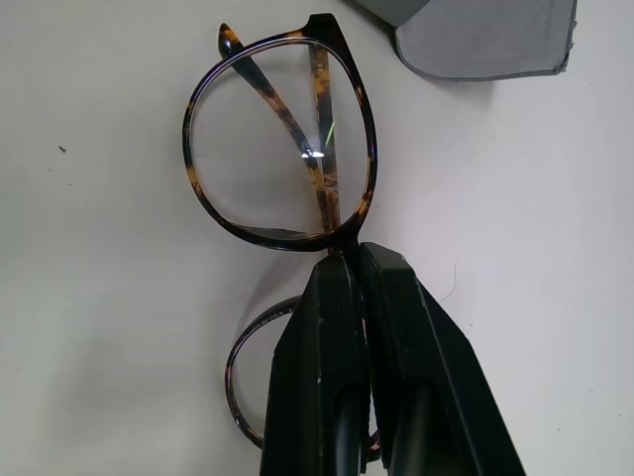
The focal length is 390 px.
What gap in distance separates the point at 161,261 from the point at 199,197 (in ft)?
0.063

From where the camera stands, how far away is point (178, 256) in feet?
0.337

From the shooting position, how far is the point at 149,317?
100 millimetres

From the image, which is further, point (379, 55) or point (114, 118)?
point (379, 55)

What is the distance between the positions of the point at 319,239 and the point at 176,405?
5.8 centimetres

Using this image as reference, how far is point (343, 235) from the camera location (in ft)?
0.333

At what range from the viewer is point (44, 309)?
0.290ft

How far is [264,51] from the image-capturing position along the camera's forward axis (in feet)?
0.342

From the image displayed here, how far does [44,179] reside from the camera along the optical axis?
3.52 inches

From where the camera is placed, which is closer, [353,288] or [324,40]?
[353,288]

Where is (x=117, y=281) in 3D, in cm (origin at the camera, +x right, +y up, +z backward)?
(-4.9, -1.1, -9.6)

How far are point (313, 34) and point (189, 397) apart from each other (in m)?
0.103

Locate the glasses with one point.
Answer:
[281,138]

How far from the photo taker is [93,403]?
0.093 metres

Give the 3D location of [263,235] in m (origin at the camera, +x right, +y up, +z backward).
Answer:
(-0.014, 0.001, -0.106)

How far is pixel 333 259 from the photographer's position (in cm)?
8.6

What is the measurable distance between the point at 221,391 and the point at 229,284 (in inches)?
1.18
